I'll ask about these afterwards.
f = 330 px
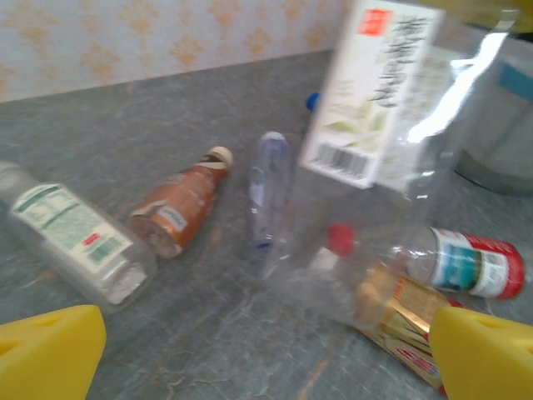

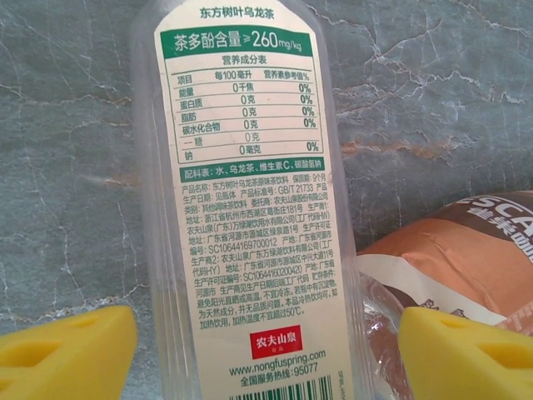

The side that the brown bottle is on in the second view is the right.
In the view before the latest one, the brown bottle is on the left.
